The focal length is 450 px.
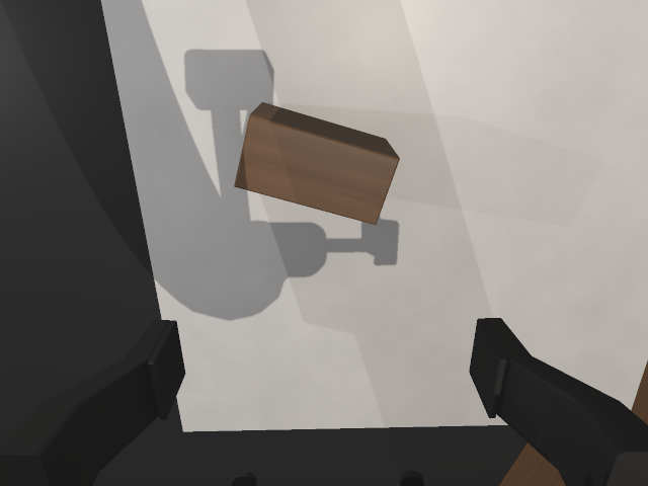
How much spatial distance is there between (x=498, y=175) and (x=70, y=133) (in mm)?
270

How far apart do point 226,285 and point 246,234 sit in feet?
0.139

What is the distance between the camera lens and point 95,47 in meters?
0.259

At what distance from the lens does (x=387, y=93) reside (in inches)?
10.63

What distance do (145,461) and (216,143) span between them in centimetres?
28.7

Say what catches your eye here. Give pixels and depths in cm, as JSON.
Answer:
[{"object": "block", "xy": [316, 163], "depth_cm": 23.0}]

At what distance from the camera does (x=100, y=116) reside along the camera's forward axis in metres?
0.275

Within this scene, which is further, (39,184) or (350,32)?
(39,184)

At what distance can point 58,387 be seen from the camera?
1.172 feet

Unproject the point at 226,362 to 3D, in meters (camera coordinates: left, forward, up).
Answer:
(0.075, 0.348, -0.092)

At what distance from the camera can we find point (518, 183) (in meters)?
0.293

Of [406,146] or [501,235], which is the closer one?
[406,146]

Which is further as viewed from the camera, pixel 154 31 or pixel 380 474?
pixel 380 474

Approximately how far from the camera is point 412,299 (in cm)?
32.7

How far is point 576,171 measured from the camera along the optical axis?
290mm

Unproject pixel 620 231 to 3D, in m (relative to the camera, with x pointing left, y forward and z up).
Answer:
(-0.201, 0.307, 0.008)

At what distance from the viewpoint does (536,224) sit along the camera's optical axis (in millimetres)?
304

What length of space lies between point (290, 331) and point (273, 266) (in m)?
0.055
